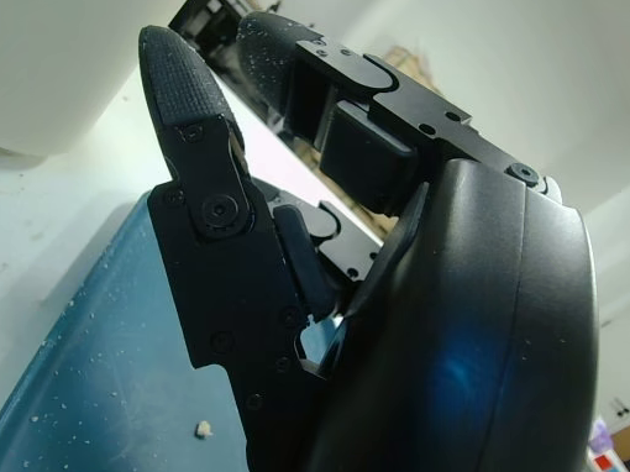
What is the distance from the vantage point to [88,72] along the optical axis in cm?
17.6

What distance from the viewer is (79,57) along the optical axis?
170mm

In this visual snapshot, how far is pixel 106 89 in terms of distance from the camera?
0.626 ft

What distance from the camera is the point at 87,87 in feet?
0.593

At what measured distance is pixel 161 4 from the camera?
0.178 metres

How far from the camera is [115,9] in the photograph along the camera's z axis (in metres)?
0.165

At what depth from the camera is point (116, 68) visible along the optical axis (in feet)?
0.606
